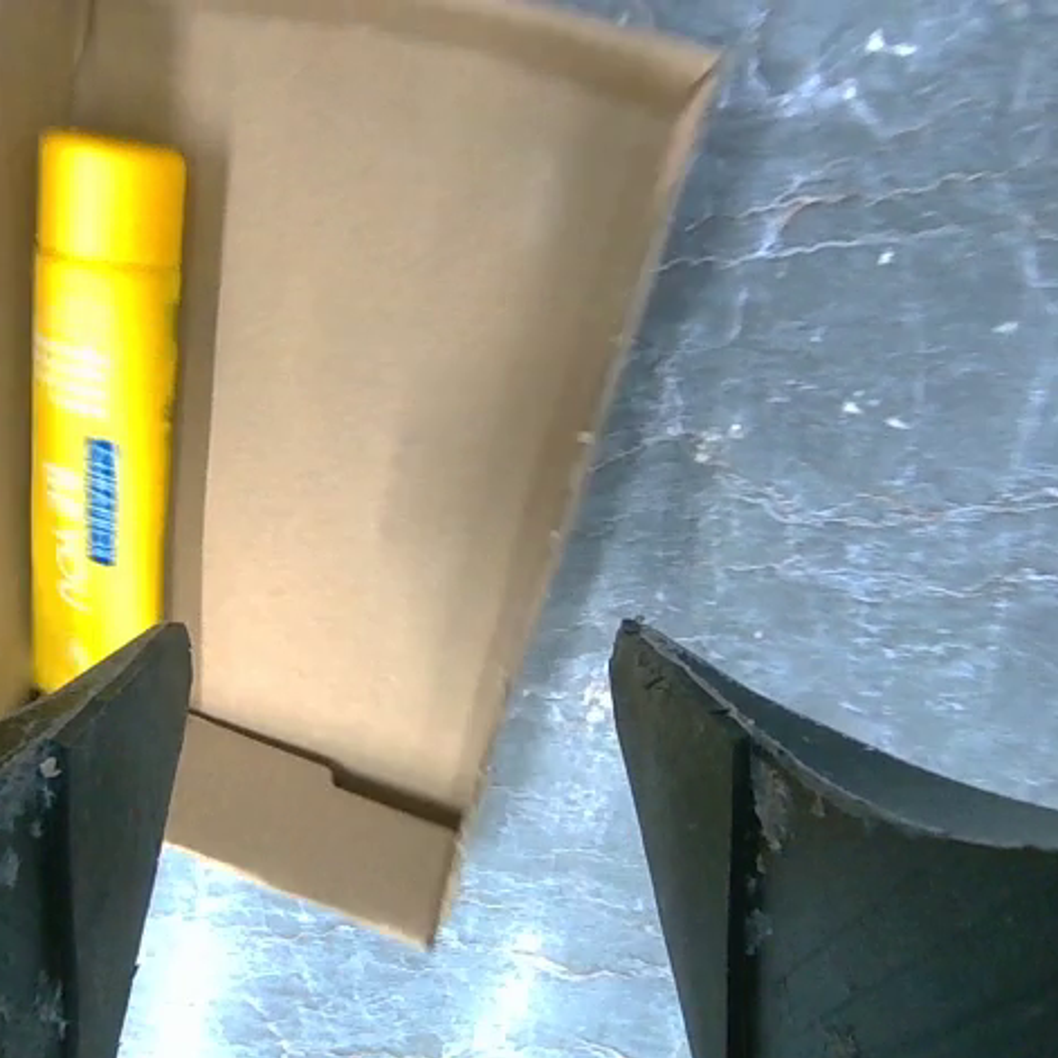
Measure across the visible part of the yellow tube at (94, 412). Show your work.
Physical span ≈ 3.0 cm
Edge pixels: (35, 410), (170, 416)
Span in the image = √((170 - 35)² + (416 - 410)²) = 135 px
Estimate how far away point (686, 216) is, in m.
0.194
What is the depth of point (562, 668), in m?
0.230
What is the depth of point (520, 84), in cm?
19.3
